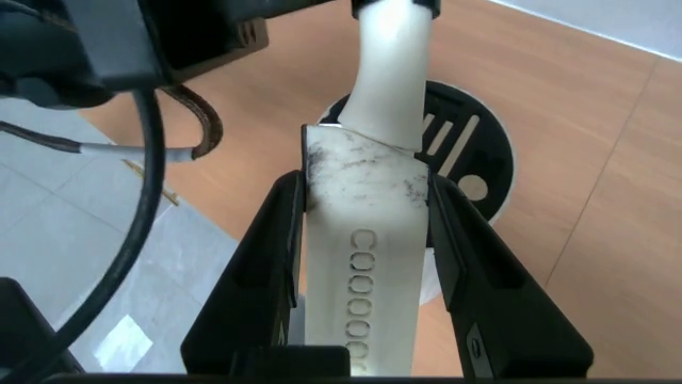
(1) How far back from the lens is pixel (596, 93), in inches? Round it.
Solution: 20
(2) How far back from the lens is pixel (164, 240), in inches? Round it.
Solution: 54
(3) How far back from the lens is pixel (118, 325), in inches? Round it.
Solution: 49
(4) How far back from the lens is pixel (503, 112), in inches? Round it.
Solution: 20
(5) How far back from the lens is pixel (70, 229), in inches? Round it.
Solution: 51
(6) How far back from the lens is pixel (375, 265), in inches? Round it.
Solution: 5
